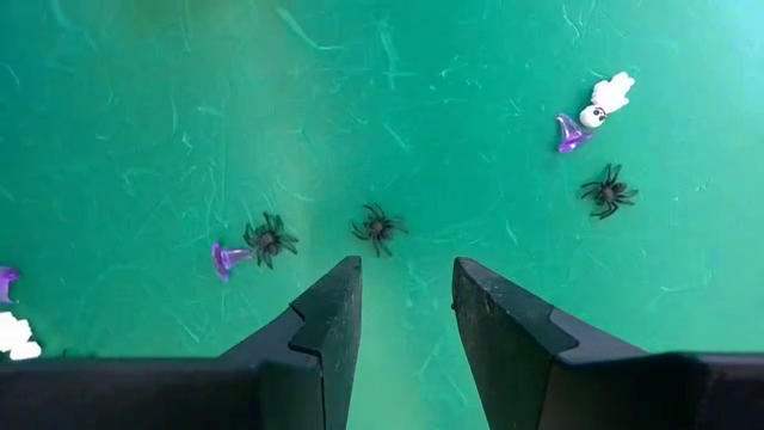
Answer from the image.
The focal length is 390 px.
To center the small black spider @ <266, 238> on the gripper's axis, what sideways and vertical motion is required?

8.1 centimeters to the left, 4.3 centimeters down

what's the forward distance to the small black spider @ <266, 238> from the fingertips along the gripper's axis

roughly 12.6 centimeters

